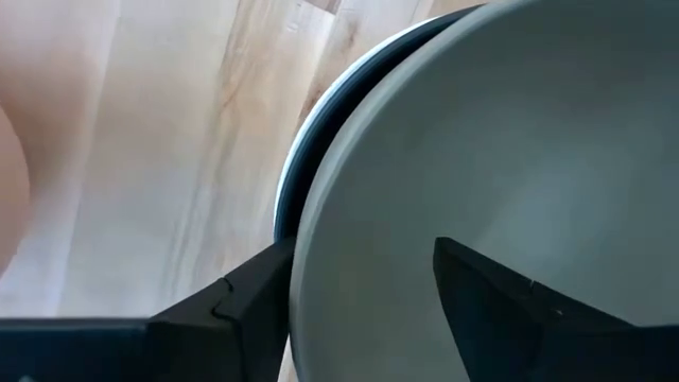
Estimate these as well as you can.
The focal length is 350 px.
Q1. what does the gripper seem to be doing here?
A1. it looks like it's stacking bowls, either putting one into another or lifting it out.

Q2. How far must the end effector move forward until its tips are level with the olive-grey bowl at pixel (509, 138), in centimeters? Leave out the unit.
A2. 2.0

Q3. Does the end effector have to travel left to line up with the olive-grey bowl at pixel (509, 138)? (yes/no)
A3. No.

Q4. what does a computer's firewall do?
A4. filters network traffic to block unwanted connections

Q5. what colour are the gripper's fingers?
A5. the gripper's fingers are black.

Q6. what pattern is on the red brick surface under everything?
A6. it's not red brick, it's light wood-look planks

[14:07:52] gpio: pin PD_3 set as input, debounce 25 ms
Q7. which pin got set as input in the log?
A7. the pin set as input was PD_3.

